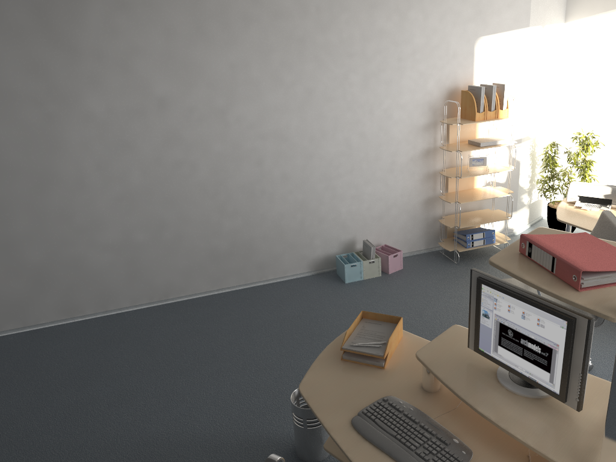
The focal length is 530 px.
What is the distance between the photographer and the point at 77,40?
4079mm

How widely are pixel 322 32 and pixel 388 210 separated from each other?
182 cm

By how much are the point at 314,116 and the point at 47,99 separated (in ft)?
7.16

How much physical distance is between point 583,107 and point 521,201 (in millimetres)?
1190

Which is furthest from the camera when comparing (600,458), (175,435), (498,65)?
(498,65)

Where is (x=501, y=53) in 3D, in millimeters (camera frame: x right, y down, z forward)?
(1863, -1712, 5138)

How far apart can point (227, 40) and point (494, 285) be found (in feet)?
10.6

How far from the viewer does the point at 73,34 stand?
13.3 ft

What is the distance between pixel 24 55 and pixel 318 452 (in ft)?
11.6

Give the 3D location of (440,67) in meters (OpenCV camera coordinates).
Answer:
(1.24, -1.53, 5.00)

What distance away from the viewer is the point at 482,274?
2136 mm

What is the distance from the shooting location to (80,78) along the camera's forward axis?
13.7 ft

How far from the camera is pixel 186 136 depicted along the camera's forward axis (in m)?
4.54

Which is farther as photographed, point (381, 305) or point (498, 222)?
point (498, 222)

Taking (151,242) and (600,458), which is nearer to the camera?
(600,458)

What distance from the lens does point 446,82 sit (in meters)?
5.07

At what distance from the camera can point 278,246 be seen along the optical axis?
5.11m

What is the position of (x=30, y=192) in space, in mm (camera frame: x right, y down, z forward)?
(-2248, -310, 4328)

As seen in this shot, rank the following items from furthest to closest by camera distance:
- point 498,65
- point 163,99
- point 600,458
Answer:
point 498,65, point 163,99, point 600,458

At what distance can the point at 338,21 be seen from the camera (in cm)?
460

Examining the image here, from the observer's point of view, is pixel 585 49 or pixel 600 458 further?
pixel 585 49

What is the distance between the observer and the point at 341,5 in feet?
15.0

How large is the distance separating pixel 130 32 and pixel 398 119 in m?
2.46
